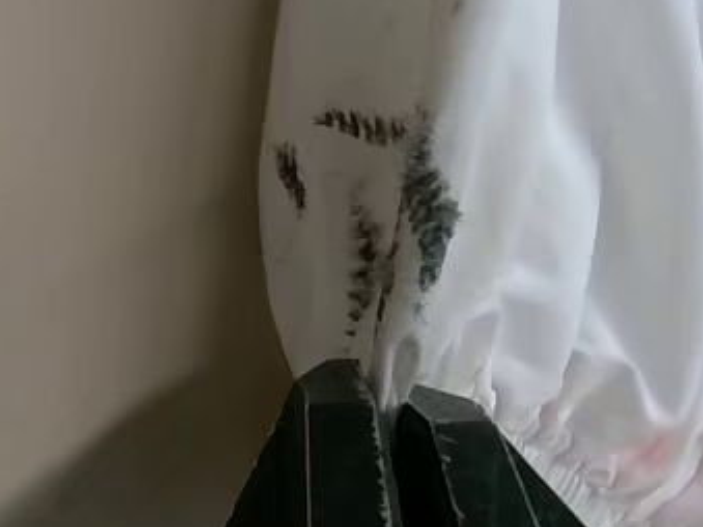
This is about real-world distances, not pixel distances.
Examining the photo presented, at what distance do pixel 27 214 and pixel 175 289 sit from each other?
2.2 cm

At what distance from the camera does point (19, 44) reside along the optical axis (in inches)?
3.08

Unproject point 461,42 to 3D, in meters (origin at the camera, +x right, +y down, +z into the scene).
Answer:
(0.011, -0.022, 0.087)

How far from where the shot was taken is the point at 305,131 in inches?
3.54

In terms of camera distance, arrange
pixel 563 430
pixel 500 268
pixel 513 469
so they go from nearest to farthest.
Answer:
pixel 513 469
pixel 500 268
pixel 563 430

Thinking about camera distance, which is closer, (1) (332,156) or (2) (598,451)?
(1) (332,156)

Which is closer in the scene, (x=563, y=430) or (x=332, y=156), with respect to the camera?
(x=332, y=156)

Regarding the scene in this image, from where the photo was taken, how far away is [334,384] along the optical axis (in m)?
0.08

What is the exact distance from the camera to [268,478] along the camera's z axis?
70 millimetres

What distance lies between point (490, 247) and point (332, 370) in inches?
1.03

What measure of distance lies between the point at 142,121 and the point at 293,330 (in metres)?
0.03

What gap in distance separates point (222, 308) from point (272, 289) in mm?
13

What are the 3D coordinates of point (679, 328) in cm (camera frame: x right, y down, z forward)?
(5.8, 1.2, 14.6)

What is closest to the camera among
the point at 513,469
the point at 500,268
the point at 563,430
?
the point at 513,469

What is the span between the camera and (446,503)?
0.07 meters

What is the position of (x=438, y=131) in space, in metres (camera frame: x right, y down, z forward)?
(0.009, -0.013, 0.084)

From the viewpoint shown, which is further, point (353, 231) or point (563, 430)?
point (563, 430)

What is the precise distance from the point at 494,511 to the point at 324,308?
3.1 centimetres

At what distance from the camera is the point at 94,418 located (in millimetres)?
87

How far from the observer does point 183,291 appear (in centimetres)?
9.8

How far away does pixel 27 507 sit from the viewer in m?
0.08

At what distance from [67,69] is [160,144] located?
0.01 meters

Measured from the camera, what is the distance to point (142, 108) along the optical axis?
3.61 inches
